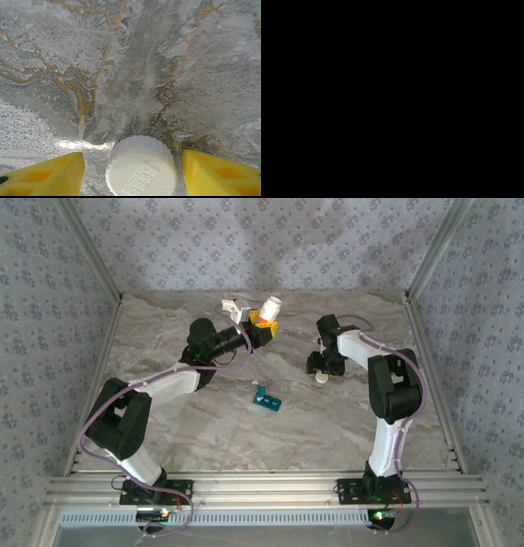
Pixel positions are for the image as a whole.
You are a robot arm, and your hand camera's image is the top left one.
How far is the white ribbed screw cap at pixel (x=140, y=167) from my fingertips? approx. 0.9 cm
